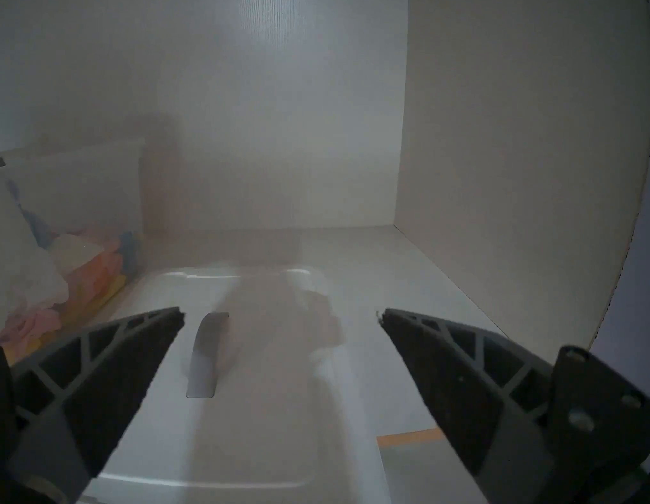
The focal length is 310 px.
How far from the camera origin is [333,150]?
67.0cm

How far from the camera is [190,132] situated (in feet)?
1.984

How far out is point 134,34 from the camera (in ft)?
1.641

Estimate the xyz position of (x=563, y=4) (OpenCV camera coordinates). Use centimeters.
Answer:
(24.4, -23.6, 24.0)

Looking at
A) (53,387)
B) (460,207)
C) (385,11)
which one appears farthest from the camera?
(385,11)

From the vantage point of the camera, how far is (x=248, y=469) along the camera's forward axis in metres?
0.224

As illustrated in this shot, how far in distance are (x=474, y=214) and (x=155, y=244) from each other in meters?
0.599

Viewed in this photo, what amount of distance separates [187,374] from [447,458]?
0.825 ft

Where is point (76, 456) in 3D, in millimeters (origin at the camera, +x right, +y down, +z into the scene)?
(-52, 45, 54)

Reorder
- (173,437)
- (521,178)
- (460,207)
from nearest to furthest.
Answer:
(173,437) → (521,178) → (460,207)

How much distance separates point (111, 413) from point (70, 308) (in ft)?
1.272

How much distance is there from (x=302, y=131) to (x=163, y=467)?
1.997 feet

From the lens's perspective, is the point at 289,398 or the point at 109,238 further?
the point at 109,238

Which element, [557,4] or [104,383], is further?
[557,4]

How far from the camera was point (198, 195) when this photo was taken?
664mm

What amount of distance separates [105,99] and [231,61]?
10.95 inches

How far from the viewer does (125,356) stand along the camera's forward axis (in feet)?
0.242

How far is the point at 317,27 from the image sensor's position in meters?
0.559

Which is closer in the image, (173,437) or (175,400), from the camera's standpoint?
(173,437)

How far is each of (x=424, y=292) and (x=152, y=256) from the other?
49.3 cm

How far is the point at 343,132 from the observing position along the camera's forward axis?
658mm

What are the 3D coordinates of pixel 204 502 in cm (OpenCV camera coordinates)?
(-8.1, 17.9, 19.5)

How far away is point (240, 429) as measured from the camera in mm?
256
